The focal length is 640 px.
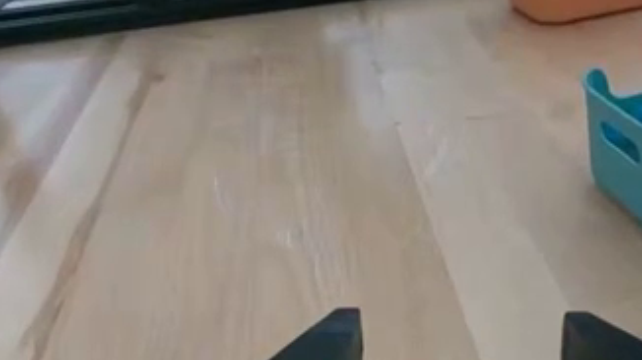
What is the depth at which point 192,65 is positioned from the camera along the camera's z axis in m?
0.592

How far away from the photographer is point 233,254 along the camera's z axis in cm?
34.0

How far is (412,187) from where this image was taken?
36.8cm

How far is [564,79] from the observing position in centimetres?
46.5

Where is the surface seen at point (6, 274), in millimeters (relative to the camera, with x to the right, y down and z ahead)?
(-163, 51, 356)

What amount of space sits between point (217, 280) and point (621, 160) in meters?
0.209

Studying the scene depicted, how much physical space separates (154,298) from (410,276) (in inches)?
4.91

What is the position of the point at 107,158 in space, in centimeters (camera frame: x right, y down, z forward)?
(-14.3, -1.4, 45.9)

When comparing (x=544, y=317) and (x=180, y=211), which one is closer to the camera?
(x=544, y=317)

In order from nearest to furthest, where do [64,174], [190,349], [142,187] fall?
[190,349]
[142,187]
[64,174]

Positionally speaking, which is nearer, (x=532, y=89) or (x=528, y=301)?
(x=528, y=301)

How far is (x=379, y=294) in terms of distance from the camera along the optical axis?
296 millimetres

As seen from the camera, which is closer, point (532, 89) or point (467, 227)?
point (467, 227)

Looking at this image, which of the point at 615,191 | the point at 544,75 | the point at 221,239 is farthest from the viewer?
the point at 544,75

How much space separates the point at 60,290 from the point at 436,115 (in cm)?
25.7

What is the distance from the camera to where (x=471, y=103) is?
17.87 inches

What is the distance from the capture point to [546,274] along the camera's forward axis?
0.942 feet

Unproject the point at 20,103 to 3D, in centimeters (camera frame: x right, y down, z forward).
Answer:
(-24.5, -6.2, 56.9)

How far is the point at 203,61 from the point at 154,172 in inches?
7.64

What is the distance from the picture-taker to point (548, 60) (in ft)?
1.644

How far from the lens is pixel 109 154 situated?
18.19 inches

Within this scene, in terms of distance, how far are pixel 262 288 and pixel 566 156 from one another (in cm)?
19.7

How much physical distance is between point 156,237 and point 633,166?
253 mm
